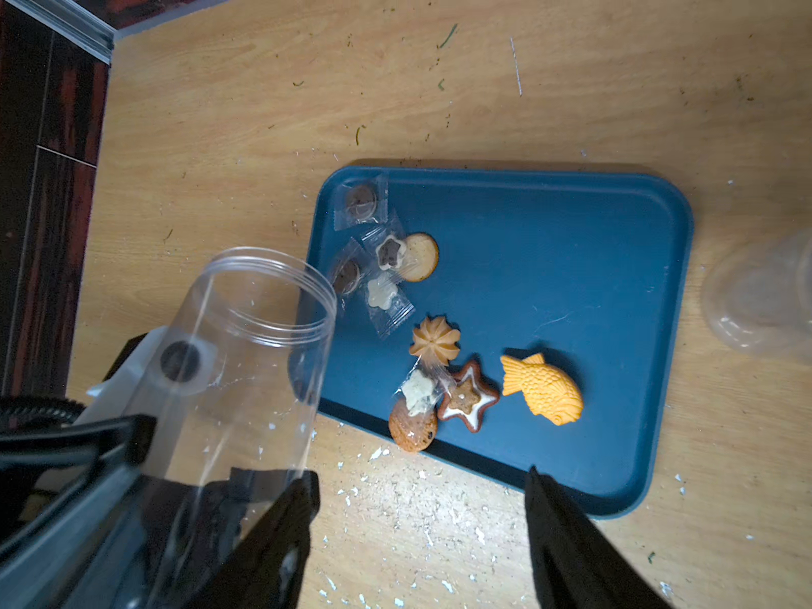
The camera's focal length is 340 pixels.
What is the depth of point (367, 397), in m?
0.313
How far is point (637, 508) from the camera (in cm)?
23.0
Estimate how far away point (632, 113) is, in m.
0.248
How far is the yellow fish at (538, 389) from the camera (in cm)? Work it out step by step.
Physical size ≈ 3.3 cm
Edge pixels: (528, 406), (553, 366)
Size in pixels = √((553 - 528)² + (406 - 366)²) = 47 px
Distance = focal length · physical size / size in pixels = 340 · 3.3 / 47 = 23.9 cm
